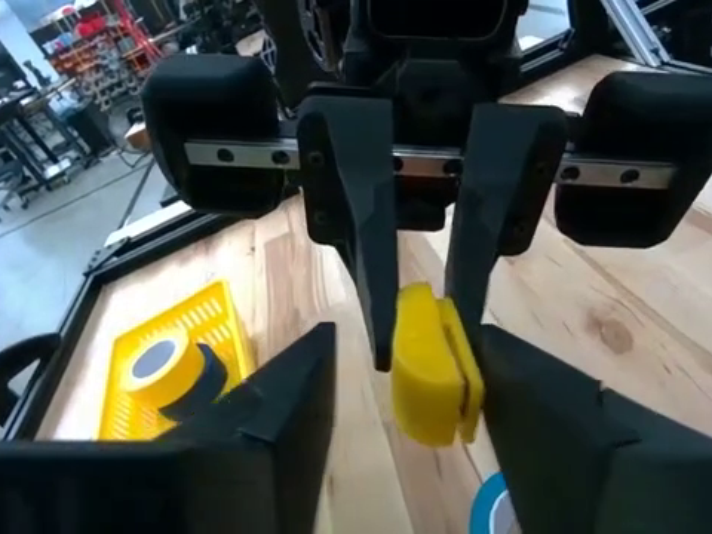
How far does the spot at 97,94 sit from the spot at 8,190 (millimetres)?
about 1309 mm
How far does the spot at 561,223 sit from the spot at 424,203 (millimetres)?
about 54 mm
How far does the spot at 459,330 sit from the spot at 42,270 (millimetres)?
about 3866 mm
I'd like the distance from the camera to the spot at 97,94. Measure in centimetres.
about 461.6 cm
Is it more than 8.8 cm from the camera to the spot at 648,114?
yes
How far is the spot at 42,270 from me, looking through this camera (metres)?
about 3.301 m
